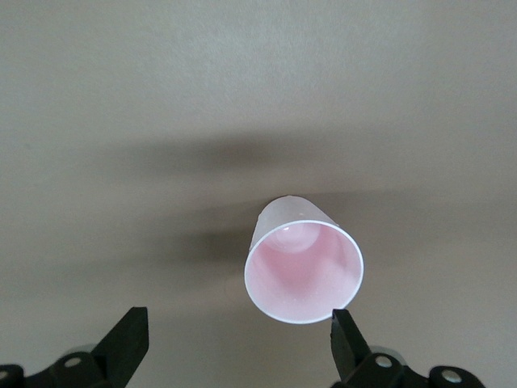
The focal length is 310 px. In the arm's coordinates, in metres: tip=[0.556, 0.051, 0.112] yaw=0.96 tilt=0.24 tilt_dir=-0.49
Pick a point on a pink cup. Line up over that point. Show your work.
Pink cup: at (321, 282)
Spot straight below the gripper: (243, 273)
Error right in the image ≈ 0.058 m
Error up in the image ≈ -0.025 m
Image right, in the arm's axes = (cos(yaw), sin(yaw)) = (cos(0.96), sin(0.96)) = (0.574, 0.819)
Image up, in the arm's axes = (-sin(yaw), cos(yaw)) = (-0.819, 0.574)
Move = error right × image right + error up × image up = 0.058 × (0.574, 0.819) + (-0.025) × (-0.819, 0.574) = (0.054, 0.033) m
Target = tip + move = (0.556, 0.051) + (0.054, 0.033) = (0.610, 0.084) m
Distance to move = √(0.054² + 0.033²) = 0.063 m
Already lined up (within 0.02 m)? 0.063 ≥ 0.02, so no
